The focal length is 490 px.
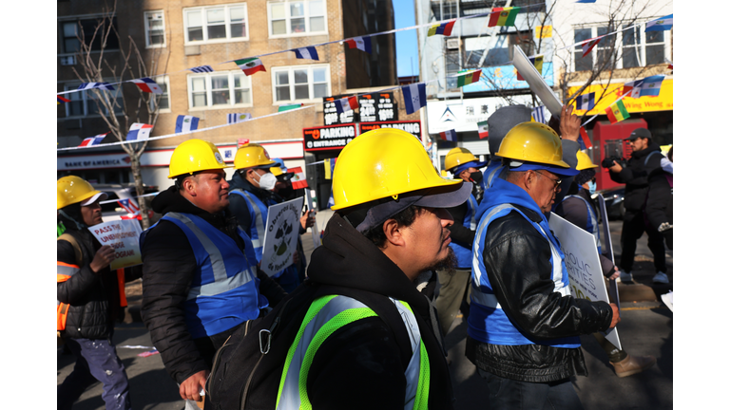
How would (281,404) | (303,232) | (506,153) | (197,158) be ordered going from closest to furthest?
(281,404)
(506,153)
(197,158)
(303,232)

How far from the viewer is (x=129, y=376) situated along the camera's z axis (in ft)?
17.4

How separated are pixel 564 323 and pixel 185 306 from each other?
198 cm

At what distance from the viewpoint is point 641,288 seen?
6.73 metres

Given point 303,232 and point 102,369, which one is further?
point 303,232

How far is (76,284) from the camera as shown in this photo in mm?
3352

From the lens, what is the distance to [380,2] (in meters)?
41.7

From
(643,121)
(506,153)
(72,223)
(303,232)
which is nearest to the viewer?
(506,153)

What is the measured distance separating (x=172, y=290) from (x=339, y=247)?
60.9 inches

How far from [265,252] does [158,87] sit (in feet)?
13.9

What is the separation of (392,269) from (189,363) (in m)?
1.60

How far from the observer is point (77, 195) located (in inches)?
149

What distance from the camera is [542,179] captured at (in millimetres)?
2561

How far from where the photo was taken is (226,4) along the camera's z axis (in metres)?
23.2

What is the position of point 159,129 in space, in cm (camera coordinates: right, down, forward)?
(-1011, -371, 2392)

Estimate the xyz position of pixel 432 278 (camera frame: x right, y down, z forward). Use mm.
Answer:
(251, 276, 1823)

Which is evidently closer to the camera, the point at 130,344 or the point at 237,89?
the point at 130,344

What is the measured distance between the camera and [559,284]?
230cm

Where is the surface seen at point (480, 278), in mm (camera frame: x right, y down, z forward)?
(585, 373, 2469)

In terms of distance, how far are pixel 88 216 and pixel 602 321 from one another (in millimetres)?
3672

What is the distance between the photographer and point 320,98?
75.9 feet

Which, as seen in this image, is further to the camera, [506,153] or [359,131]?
[359,131]

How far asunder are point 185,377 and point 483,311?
5.02 ft
